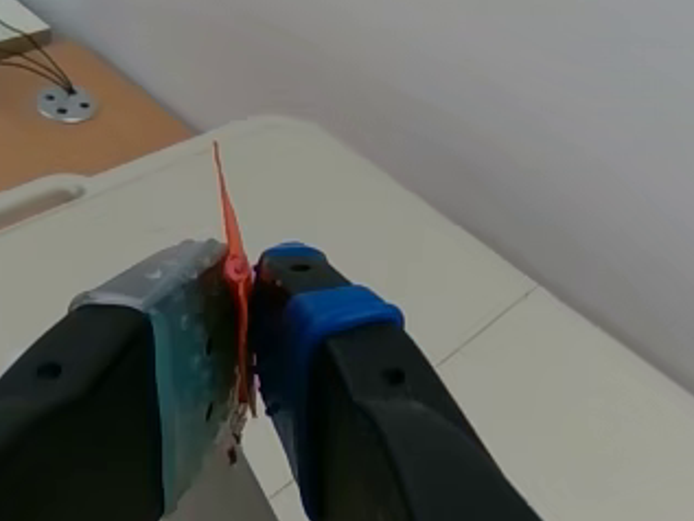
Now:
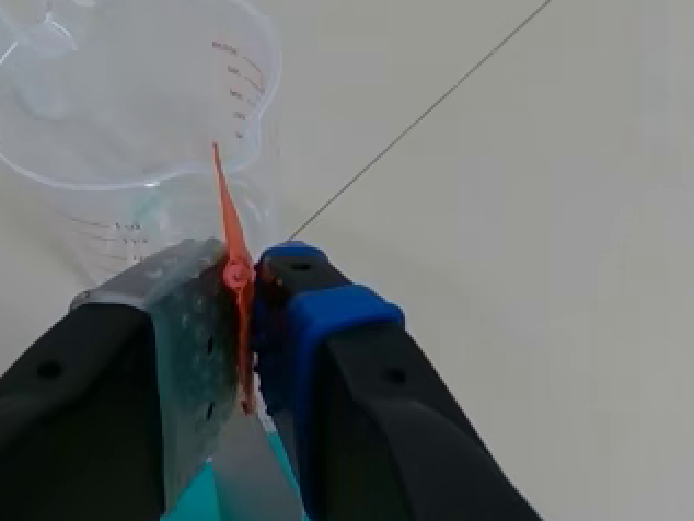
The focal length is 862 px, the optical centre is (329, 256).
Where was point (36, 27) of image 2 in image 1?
hidden
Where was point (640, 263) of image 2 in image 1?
out of view
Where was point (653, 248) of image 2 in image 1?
out of view
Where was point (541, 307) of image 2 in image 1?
out of view
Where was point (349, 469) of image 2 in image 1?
on the gripper
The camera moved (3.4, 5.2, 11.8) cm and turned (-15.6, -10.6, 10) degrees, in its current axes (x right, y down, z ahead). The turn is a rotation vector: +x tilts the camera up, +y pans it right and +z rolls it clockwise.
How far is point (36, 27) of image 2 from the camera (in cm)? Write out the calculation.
In image 1: hidden, so can't triangulate
Depth ≈ 28.5 cm
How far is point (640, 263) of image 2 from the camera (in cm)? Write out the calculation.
In image 1: out of view, so can't triangulate
Depth ≈ 32.3 cm
